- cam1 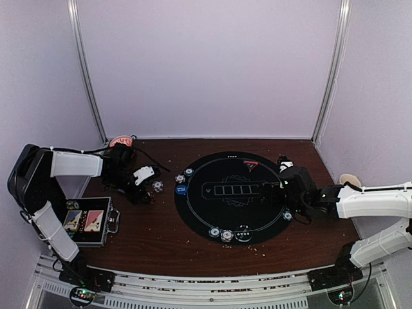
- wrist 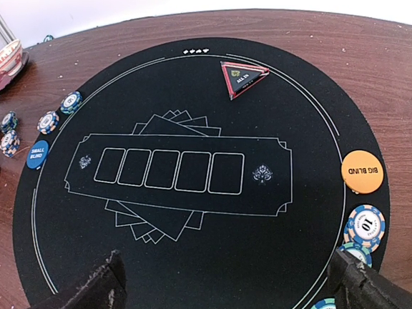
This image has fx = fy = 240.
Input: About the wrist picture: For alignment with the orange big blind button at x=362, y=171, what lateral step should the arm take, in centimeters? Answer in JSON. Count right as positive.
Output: {"right_cm": 14.0}
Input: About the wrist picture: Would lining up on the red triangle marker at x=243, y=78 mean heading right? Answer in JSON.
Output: {"estimate": true}
